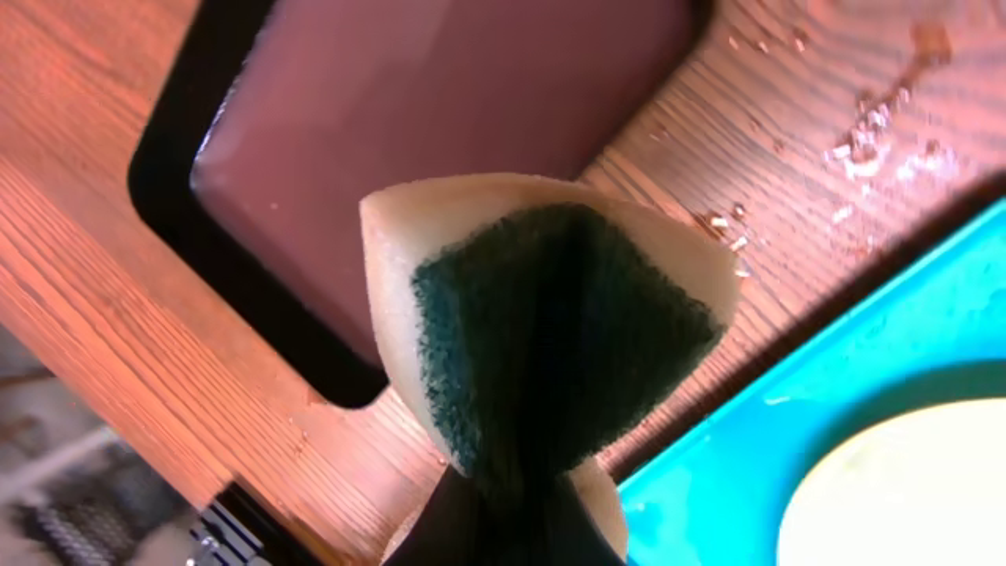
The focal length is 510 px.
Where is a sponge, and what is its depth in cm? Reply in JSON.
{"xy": [554, 297], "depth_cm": 7.3}
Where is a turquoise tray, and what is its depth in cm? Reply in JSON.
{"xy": [909, 354], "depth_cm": 22.4}
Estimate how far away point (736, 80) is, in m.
0.216
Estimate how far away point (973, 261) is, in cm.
20.5
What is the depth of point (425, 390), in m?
0.071
